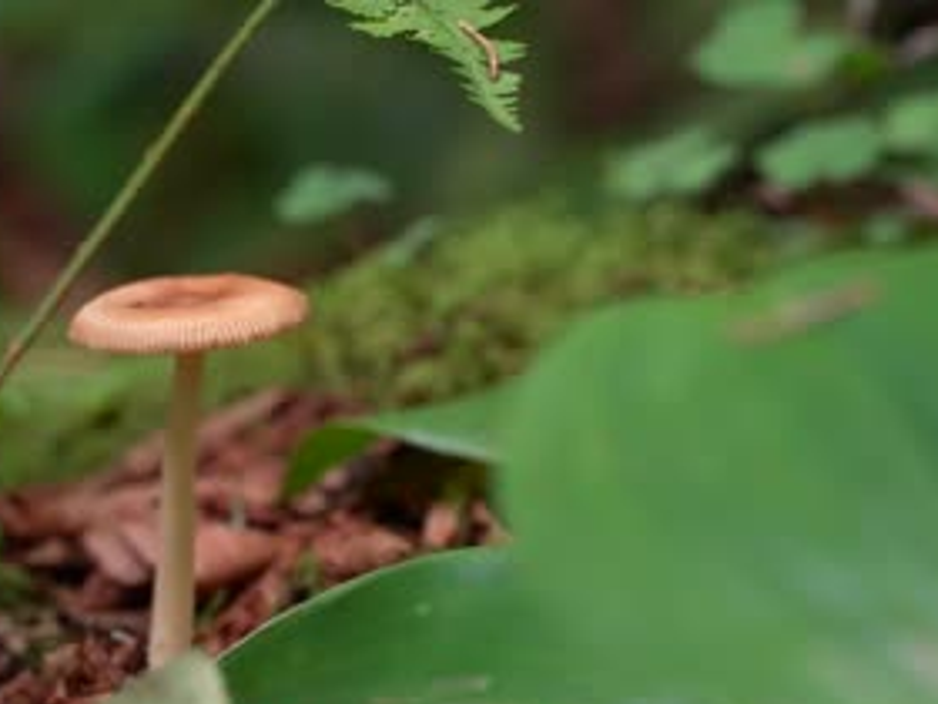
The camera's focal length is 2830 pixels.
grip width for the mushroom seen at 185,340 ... 4.0 cm.
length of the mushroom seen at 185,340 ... 6.8 cm.
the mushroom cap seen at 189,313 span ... 4.1 cm.
